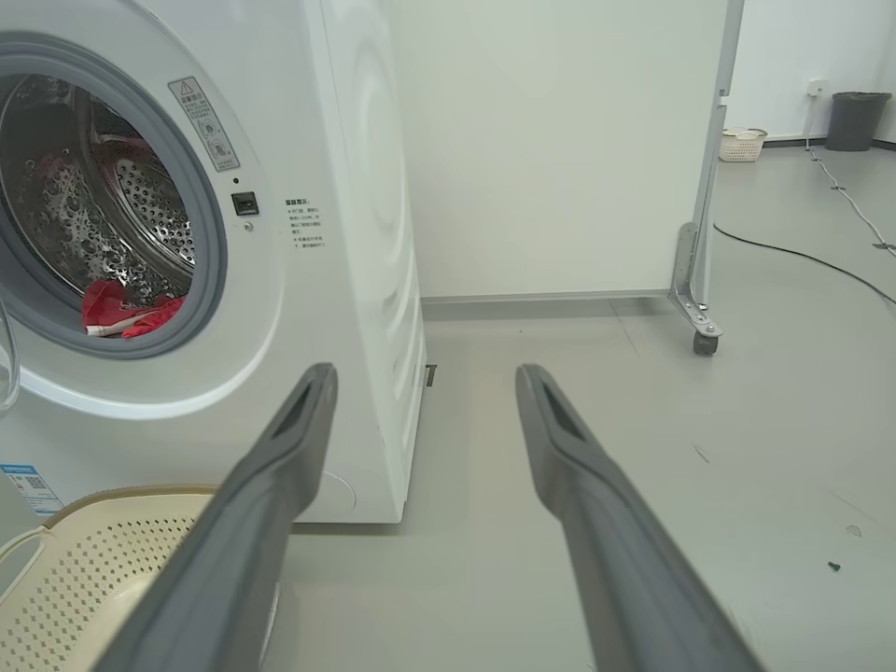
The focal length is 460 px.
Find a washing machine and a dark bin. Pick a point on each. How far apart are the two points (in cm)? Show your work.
Washing machine: at (140, 85), depth ≈ 38.9 cm
Dark bin: at (858, 108), depth ≈ 203.5 cm
Difference across the image ≈ 254.0 cm
Depth difference = 203.5 - 38.9 = 164.6 cm
Distance = √(difference across the image² + depth difference²) = √(254.0² + 164.6²) = 302.7 cm
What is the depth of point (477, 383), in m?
0.961
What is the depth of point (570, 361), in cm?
99.2
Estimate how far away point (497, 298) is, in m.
1.102
